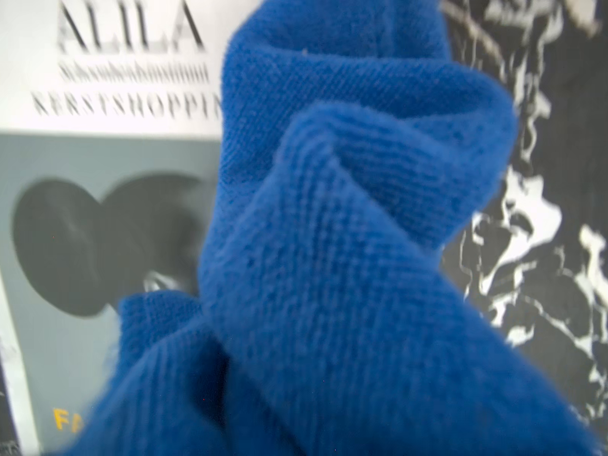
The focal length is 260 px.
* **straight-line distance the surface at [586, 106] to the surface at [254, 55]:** 14.2 centimeters
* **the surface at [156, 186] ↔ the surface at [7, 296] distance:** 11.0 centimeters
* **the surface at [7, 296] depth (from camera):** 13.9 centimeters
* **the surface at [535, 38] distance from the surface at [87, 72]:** 18.9 centimeters
